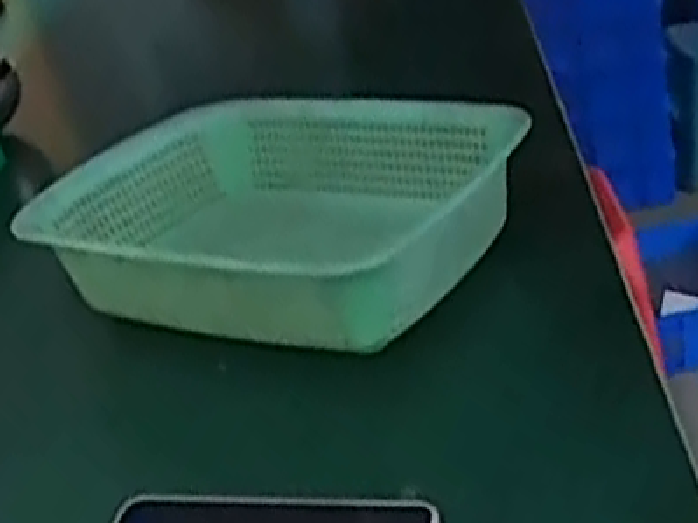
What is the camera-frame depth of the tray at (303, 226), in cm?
73.5
